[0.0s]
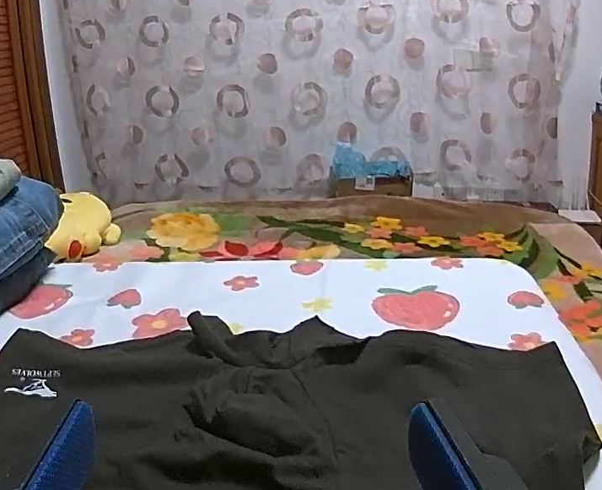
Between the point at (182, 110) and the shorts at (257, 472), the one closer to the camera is the shorts at (257, 472).
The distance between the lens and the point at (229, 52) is 203 centimetres.
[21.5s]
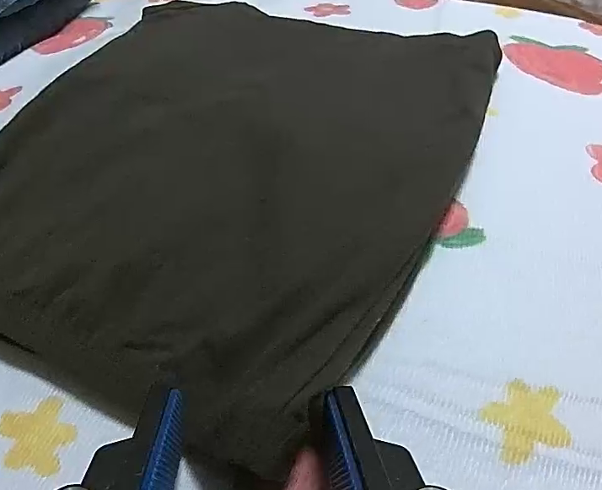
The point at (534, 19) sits 34 centimetres from the camera.
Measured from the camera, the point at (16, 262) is 18 centimetres away.
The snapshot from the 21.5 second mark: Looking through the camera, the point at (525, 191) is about 19 centimetres away.
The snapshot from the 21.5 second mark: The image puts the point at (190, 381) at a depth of 13 centimetres.
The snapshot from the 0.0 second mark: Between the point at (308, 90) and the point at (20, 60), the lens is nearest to the point at (20, 60).
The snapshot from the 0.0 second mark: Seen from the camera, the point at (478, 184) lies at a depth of 202 centimetres.
